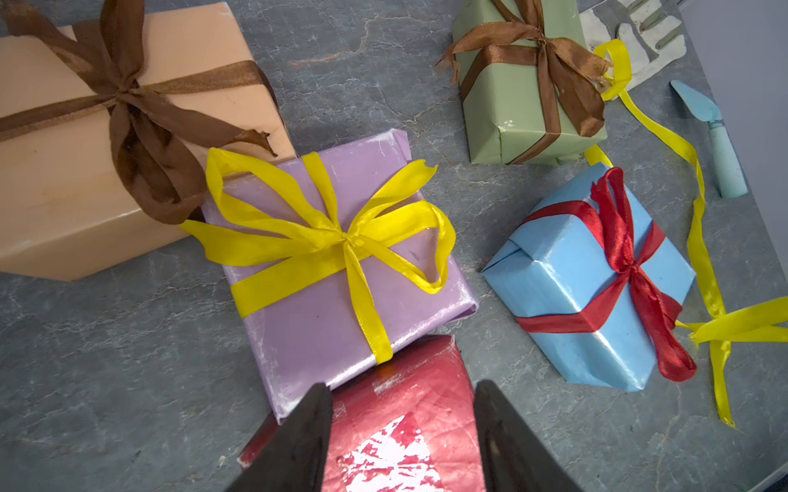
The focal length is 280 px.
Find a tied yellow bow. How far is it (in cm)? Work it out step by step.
Pixel: (316, 250)
Edges: (212, 197), (446, 277)
Span in the image = sqrt((446 - 212)^2 + (277 - 197)^2) = 247 px
Physical span: about 14.1 cm
Distance = focal length * physical span / span in the image = 280 * 14.1 / 247 = 16.0 cm
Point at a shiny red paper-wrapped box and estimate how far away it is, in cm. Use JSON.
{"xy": [403, 443], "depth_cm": 16.1}
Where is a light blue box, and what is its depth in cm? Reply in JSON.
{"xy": [548, 270], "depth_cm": 21.2}
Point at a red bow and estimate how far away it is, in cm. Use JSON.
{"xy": [608, 224], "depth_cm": 22.6}
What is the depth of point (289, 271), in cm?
16.0
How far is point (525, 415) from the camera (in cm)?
26.4
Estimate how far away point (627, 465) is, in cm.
28.3
